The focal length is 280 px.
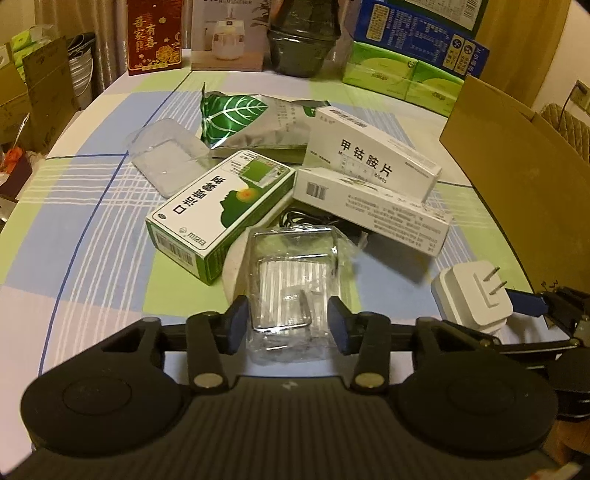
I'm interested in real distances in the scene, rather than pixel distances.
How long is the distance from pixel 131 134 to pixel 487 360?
14.16 inches

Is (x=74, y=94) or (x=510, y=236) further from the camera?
(x=74, y=94)

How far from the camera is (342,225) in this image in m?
0.214

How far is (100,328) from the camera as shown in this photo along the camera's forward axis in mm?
140

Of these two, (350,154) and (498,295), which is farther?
(350,154)

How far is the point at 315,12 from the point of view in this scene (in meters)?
0.349

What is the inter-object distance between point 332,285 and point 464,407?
0.123 meters

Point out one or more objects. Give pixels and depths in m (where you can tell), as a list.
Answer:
- clear plastic packet (291, 292)
- checked tablecloth (92, 222): 0.191 m
- empty clear tray (166, 155)
- green leaf-print pouch (240, 118): 0.229 m
- round white disc (235, 266): 0.152 m
- green-and-white medicine box (221, 214): 0.178 m

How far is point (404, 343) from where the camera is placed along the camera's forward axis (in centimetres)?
9.2

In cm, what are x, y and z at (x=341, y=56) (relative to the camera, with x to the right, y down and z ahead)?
(9.9, -34.6, 44.6)

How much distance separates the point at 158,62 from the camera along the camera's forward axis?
0.387m

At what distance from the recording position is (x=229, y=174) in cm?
20.6

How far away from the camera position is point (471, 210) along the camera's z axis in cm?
28.5

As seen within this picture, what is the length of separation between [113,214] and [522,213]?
1.378 feet

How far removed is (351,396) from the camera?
0.055 m

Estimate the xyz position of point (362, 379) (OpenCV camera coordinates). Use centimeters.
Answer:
(1.8, 3.6, 6.1)

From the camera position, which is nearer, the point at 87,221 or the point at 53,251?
the point at 53,251

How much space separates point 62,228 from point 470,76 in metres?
0.523
